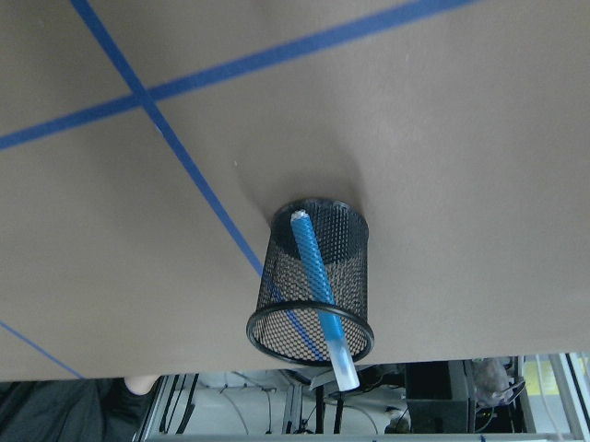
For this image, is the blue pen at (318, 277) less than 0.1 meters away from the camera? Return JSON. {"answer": false}
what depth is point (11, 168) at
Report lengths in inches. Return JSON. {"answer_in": 13.8}
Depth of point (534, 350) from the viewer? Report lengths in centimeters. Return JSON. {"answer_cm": 47.3}
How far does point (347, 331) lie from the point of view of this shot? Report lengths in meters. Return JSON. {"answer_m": 0.316}
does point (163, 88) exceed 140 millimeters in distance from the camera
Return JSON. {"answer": true}
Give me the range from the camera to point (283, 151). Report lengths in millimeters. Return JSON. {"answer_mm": 306}
